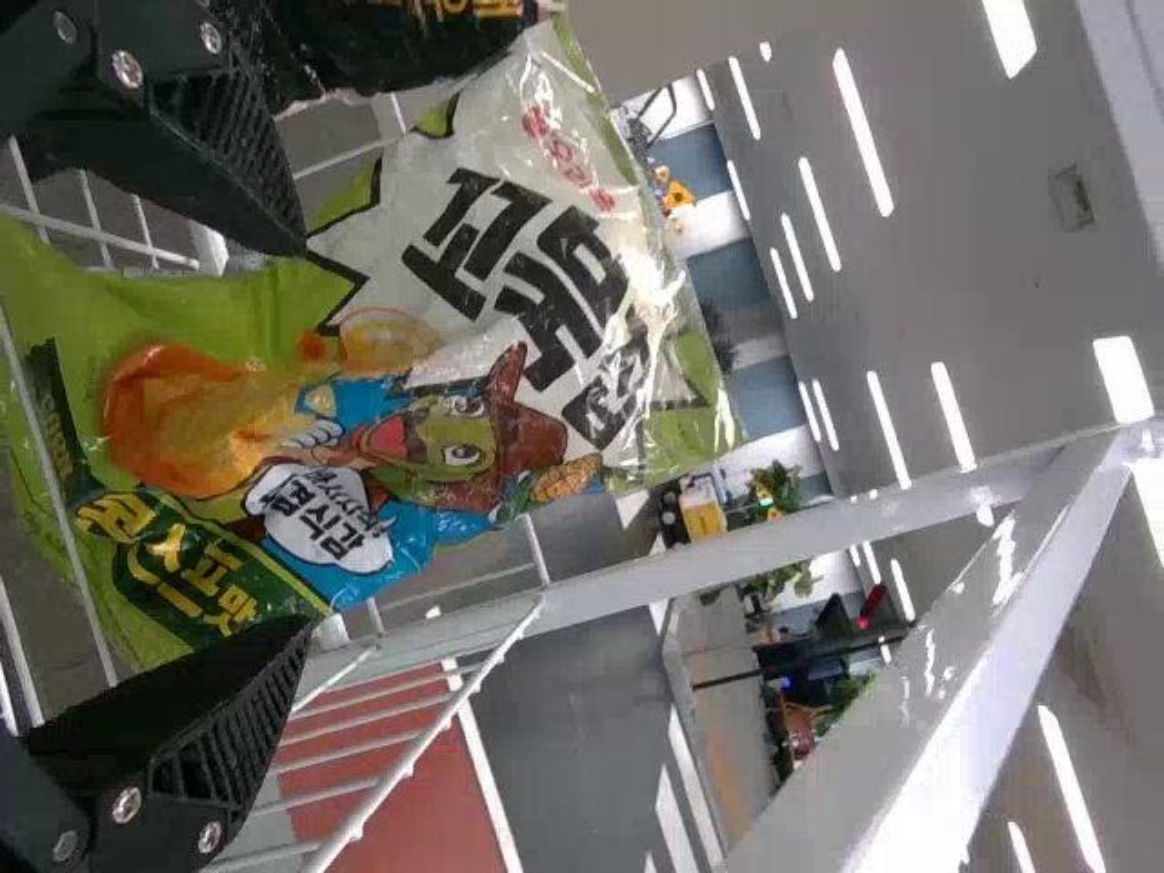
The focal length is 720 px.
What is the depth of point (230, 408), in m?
0.194
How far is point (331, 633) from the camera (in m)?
0.308
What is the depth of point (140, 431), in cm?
19.3
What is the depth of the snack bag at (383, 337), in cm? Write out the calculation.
Physical size ≈ 19.7 cm
Edges: (54, 459), (665, 234)
Size in the image = √((665 - 54)² + (459 - 234)²) = 651 px
Distance = focal length · physical size / size in the image = 720 · 19.7 / 651 = 21.8 cm
